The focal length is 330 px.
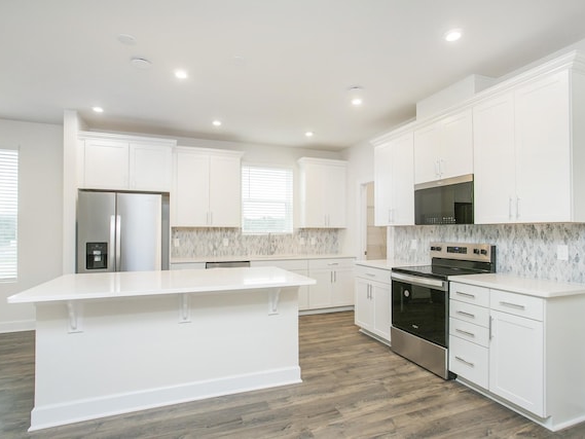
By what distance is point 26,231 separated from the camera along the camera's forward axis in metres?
4.65

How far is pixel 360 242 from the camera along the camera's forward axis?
553cm

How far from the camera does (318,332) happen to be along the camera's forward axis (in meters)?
4.34

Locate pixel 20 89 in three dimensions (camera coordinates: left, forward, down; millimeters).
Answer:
(2843, 3562, -1353)

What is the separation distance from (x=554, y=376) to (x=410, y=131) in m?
2.64

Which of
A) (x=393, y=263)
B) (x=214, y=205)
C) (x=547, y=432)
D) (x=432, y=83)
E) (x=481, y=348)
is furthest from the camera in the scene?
(x=214, y=205)

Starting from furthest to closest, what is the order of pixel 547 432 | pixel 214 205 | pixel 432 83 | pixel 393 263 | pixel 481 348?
pixel 214 205, pixel 393 263, pixel 432 83, pixel 481 348, pixel 547 432

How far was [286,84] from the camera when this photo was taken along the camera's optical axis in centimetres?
338

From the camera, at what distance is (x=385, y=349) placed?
12.1 feet

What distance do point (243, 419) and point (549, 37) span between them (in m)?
3.62

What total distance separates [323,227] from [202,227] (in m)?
2.04

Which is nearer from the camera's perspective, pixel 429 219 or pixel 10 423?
pixel 10 423

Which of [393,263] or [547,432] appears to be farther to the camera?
[393,263]

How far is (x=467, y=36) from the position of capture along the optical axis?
8.10ft

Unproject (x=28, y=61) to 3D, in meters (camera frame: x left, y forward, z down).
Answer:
(2.29, 2.96, -1.37)

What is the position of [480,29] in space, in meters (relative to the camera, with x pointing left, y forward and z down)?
(-1.36, 2.37, -1.37)

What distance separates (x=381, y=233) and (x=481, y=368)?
3294 mm

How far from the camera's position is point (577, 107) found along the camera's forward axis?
7.52 ft

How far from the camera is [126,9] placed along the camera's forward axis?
88.0 inches

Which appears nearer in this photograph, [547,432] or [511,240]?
[547,432]

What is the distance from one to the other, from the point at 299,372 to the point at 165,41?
295cm

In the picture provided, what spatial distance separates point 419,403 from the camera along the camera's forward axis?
2.54 meters

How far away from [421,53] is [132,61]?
246 cm
